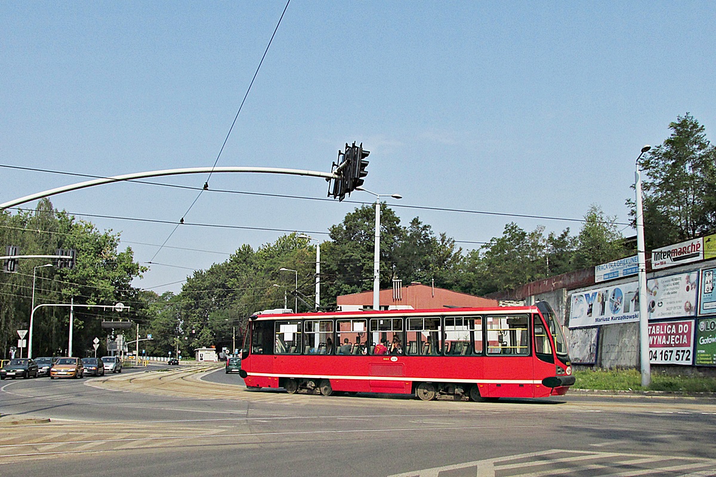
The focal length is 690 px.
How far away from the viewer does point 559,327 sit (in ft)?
70.3

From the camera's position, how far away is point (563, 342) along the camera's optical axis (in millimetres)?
21250

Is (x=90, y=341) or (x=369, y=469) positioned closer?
(x=369, y=469)

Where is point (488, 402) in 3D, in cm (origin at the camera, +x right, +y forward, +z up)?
(414, 2186, -522)

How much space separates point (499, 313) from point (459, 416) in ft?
18.5

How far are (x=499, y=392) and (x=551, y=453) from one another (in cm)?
1135

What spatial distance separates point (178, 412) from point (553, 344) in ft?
36.2

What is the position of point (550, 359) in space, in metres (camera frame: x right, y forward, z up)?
(5.77, 20.62, -3.64)

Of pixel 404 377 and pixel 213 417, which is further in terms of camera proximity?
pixel 404 377

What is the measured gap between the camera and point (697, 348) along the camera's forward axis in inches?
1094

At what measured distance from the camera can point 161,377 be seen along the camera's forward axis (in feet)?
142

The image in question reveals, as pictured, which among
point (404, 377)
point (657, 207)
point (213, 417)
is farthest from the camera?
point (657, 207)

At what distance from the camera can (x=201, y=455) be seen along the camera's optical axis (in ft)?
33.7

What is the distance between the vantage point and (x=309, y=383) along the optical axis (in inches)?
1008

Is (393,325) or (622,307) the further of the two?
(622,307)

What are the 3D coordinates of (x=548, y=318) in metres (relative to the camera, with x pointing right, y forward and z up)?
(5.84, 21.06, -2.46)

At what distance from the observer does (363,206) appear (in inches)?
2995

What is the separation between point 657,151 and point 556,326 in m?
35.5

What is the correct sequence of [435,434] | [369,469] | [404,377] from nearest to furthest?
[369,469] → [435,434] → [404,377]

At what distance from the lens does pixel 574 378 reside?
21.4 m

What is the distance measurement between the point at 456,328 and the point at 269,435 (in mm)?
10726

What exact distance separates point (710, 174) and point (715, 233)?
75.7 feet

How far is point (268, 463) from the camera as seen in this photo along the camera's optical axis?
9555mm
